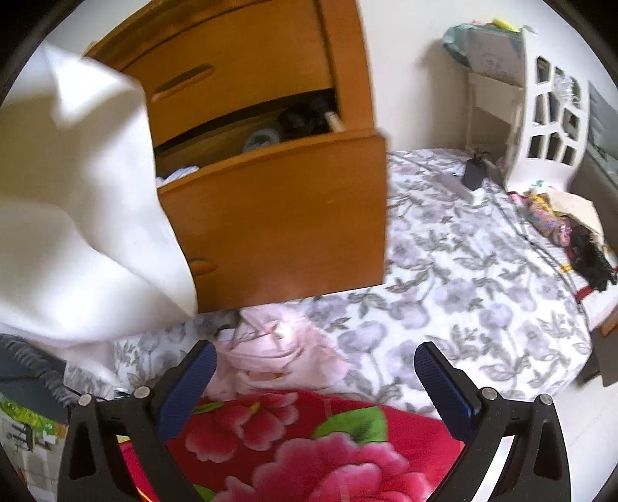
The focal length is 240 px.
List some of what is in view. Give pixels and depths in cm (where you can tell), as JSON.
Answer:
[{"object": "open drawer", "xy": [278, 216], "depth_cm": 15.8}, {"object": "white underwear", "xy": [77, 216]}]

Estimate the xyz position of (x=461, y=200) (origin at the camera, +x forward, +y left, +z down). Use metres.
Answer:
(0.457, -0.347, -0.167)

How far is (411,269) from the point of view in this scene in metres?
0.377

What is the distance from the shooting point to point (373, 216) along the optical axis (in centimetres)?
16.2

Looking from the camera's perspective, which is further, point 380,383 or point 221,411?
point 380,383

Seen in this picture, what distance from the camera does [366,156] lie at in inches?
4.97

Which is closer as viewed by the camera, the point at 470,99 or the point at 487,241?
the point at 487,241

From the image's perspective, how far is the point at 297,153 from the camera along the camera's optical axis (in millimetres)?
123

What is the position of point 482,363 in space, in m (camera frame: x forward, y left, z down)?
(0.256, -0.242, 0.130)

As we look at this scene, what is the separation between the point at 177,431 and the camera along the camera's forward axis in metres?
0.063

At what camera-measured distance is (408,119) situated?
1.889 feet

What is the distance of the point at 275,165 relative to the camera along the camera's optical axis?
0.128 meters

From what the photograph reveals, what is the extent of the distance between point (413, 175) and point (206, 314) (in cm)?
58.1

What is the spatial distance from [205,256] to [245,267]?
0.116ft

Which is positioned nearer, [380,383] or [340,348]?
[380,383]

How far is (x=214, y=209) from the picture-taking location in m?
0.147

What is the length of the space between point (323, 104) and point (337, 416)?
1.125 ft

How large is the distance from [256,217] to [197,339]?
31.4 centimetres
